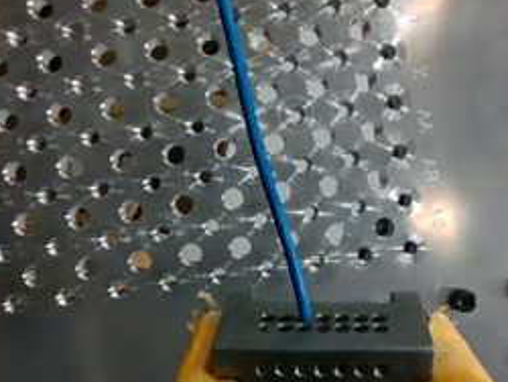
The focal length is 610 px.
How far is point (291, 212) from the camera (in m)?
0.248
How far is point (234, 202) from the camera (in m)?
0.245
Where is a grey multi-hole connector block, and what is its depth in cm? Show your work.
Location: (360, 352)
Endpoints: (214, 344), (431, 344)
Span in pixels = 431 - 214 = 217 px
Actual span ≈ 4.0 cm
Distance = focal length · actual span / span in pixels = 610 · 4.0 / 217 = 11.2 cm
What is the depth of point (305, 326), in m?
0.118
